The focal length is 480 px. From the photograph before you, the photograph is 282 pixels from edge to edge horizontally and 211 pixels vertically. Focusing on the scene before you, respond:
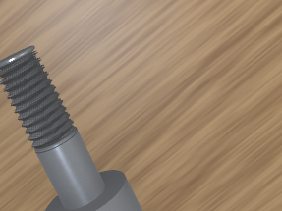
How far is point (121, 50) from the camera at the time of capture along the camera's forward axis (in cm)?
16.7

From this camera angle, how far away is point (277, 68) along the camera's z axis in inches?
6.87

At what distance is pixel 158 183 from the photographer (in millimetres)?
181

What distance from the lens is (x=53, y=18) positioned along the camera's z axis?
162 millimetres

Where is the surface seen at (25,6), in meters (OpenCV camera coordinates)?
(-0.040, -0.034, 0.160)

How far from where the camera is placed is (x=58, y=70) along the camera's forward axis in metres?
0.167

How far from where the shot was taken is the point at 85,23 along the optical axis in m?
0.164

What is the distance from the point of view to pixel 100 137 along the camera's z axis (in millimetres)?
174

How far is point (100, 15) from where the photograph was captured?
0.536 ft

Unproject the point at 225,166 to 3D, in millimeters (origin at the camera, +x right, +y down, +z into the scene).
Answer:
(30, 22, 182)

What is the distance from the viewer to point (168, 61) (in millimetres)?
170
